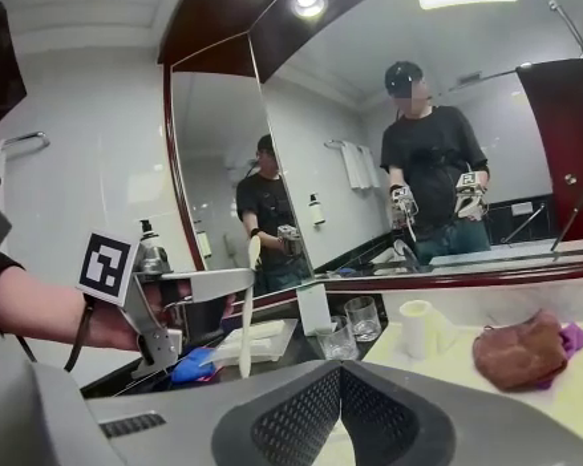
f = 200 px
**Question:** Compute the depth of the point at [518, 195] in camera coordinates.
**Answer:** The photo places the point at [518, 195] at a depth of 1.185 m.

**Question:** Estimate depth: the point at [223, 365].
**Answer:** In camera coordinates, the point at [223, 365] has a depth of 0.515 m.

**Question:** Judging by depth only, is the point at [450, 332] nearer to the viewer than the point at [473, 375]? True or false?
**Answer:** false

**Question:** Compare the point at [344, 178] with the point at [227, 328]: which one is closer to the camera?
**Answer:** Comparing the point at [344, 178] with the point at [227, 328], the nearer to the camera is the point at [227, 328].

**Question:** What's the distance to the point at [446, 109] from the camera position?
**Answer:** As far as I can tell, the point at [446, 109] is 0.731 m from the camera.

